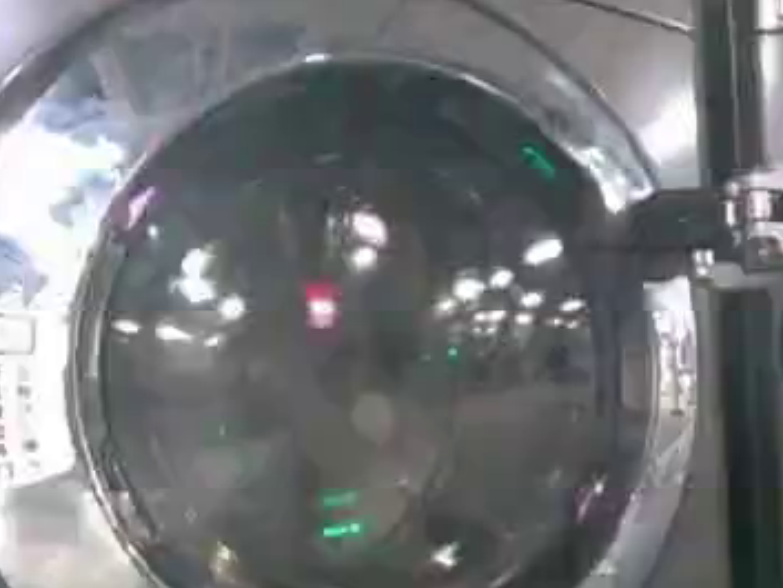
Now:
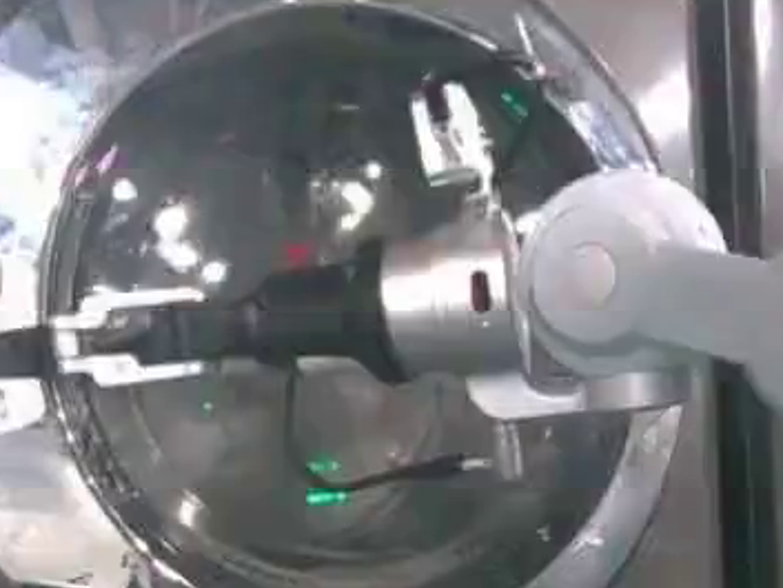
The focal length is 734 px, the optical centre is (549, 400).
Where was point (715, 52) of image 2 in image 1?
[722, 91]
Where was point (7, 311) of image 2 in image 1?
[40, 364]
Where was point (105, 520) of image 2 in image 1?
[124, 556]
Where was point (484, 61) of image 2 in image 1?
[497, 110]
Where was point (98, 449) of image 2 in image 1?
[124, 495]
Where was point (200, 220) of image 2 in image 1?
[223, 270]
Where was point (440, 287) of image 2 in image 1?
moved
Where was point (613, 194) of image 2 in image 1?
moved
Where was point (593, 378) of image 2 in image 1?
moved
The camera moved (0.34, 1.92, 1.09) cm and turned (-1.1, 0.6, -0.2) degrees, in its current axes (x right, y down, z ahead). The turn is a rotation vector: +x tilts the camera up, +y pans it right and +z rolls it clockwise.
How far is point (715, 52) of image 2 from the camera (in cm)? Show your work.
Match in image 1: (722, 91)
Lens distortion: small
Corrected for the turn = (722, 91) rotated by (1.1, -0.6, 0.2) degrees = (716, 76)
Parallax in y = 76 - 52 = 24 px
Pixels from centre = 76 - 400 = -324 px
Depth = (focal length · move down - pixels from centre · move ahead) / parallax = (734 · 1.92 - (-324) · 1.09) / 24 = (1409.28 - (-353.16)) / 24 = 1762.44 / 24 = 73.4 cm
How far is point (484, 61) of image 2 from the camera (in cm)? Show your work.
Match in image 1: (497, 110)
Lens distortion: small
Corrected for the turn = (497, 110) rotated by (1.1, -0.6, 0.2) degrees = (490, 93)
Parallax in y = 93 - 61 = 32 px
Pixels from centre = 93 - 400 = -307 px
Depth = (focal length · move down - pixels from centre · move ahead) / parallax = (734 · 1.92 - (-307) · 1.09) / 32 = (1409.28 - (-334.63)) / 32 = 1743.91 / 32 = 54.5 cm
